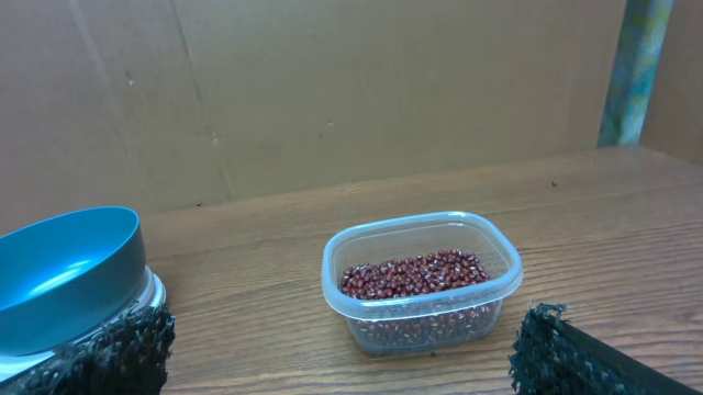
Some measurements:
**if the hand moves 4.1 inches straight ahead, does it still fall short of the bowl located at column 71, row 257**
Yes.

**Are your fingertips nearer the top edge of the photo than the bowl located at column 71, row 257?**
No.

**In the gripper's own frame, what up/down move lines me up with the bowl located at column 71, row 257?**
Down 6.2 inches.

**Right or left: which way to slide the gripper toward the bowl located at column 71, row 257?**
Left.

